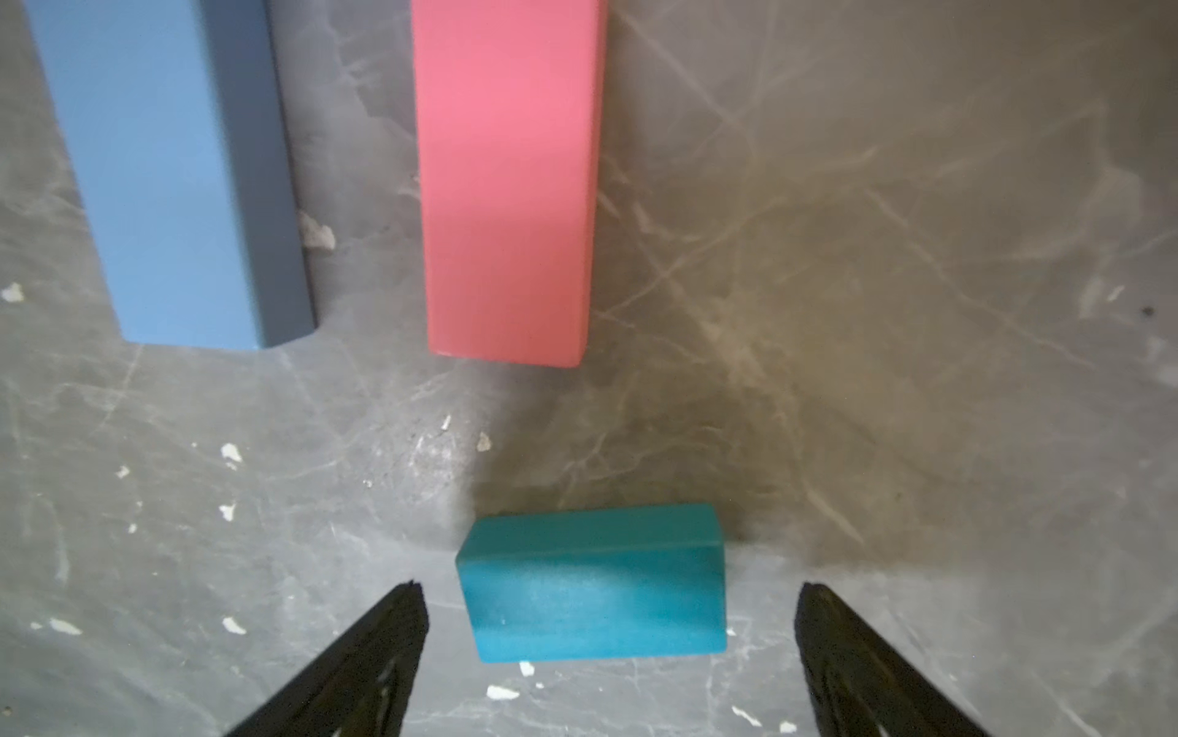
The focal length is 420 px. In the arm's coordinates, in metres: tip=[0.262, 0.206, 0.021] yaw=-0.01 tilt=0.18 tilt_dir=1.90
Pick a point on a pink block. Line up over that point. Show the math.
Pink block: pixel (505, 57)
Going straight down, the gripper lands at: (603, 607)
Error right in the image: about -0.016 m
Error up in the image: about 0.101 m
Image right, in the arm's axes = (cos(yaw), sin(yaw)) = (cos(-0.01), sin(-0.01)) = (1.000, -0.010)
Image up, in the arm's axes = (-sin(yaw), cos(yaw)) = (0.010, 1.000)
Move = error right * image right + error up * image up = -0.016 * (1.000, -0.010) + 0.101 * (0.010, 1.000) = (-0.015, 0.101) m
Goal = tip + move = (0.262, 0.206) + (-0.015, 0.101) = (0.247, 0.307) m
Length of the move = sqrt((-0.015)^2 + 0.101^2) = 0.102 m
Lined up before the move (within 0.02 m)? 0.102 >= 0.02, so no
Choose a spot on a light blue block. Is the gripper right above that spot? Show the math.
Light blue block: pixel (578, 584)
Going straight down, the gripper lands at: (603, 607)
Error right in the image: about -0.005 m
Error up in the image: about 0.008 m
Image right, in the arm's axes = (cos(yaw), sin(yaw)) = (cos(-0.01), sin(-0.01)) = (1.000, -0.010)
Image up, in the arm's axes = (-sin(yaw), cos(yaw)) = (0.010, 1.000)
Move = error right * image right + error up * image up = -0.005 * (1.000, -0.010) + 0.008 * (0.010, 1.000) = (-0.005, 0.008) m
Goal = tip + move = (0.262, 0.206) + (-0.005, 0.008) = (0.257, 0.214) m
Length of the move = sqrt((-0.005)^2 + 0.008^2) = 0.009 m
Lined up (within 0.02 m)? 0.009 < 0.02, so yes
